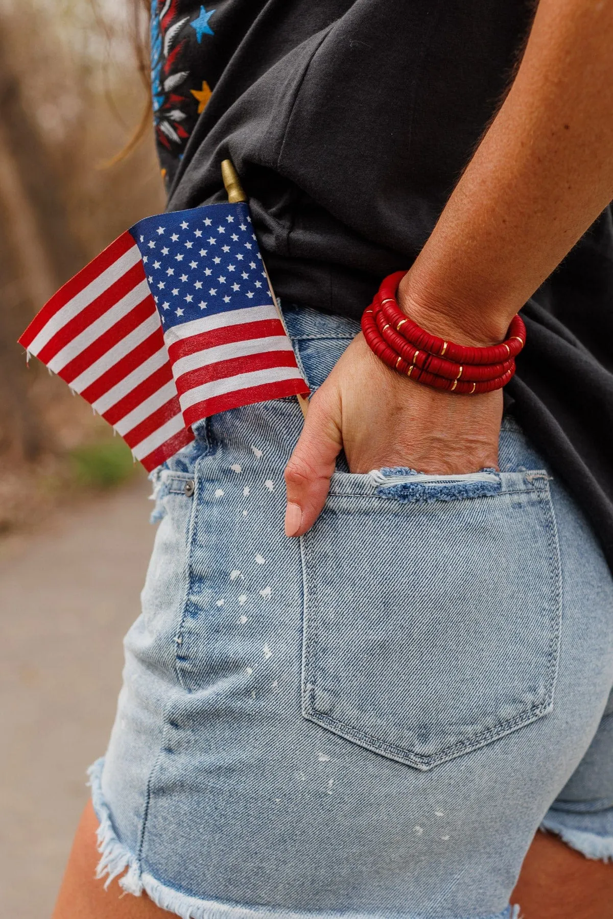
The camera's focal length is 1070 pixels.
Question: What's the camera's distance to the flag pole (cm)? Answer in a sentence.
Answer: As far as I can tell, the flag pole is 49.5 cm from the camera.

Question: What's the camera's distance to the flag fabric (cm)? Answer in a sentence.
Answer: As far as I can tell, the flag fabric is 49.7 cm from the camera.

Question: What's the camera's distance to point 209,695 (cm)? Answer in a sentence.
Answer: As far as I can tell, point 209,695 is 45.1 cm from the camera.

Question: What's the camera's distance to the back pocket (cm)? Answer in a sentence.
Answer: As far as I can tell, the back pocket is 44.3 cm from the camera.

Question: What's the camera's distance to point 238,400 (cm)? Answer in a sentence.
Answer: As far as I can tell, point 238,400 is 47.5 cm from the camera.

Question: What's the camera's distance to point 343,629 (cm)? Answer in a sentence.
Answer: As far as I can tell, point 343,629 is 44.2 cm from the camera.

